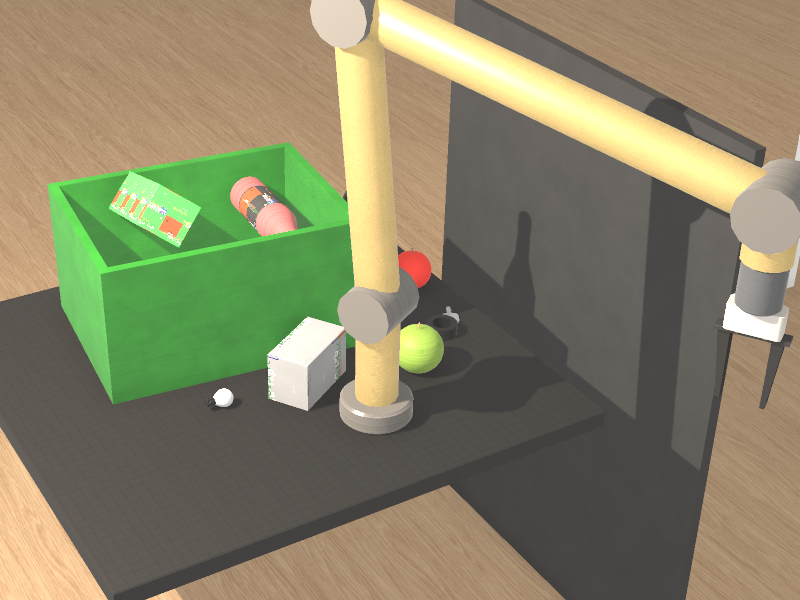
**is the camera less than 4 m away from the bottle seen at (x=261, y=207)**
Yes.

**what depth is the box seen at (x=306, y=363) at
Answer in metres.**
2.00

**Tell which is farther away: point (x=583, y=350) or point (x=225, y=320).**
point (x=583, y=350)

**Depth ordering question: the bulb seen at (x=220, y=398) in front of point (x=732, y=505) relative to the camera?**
Yes.

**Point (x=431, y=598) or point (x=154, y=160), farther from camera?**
point (x=154, y=160)

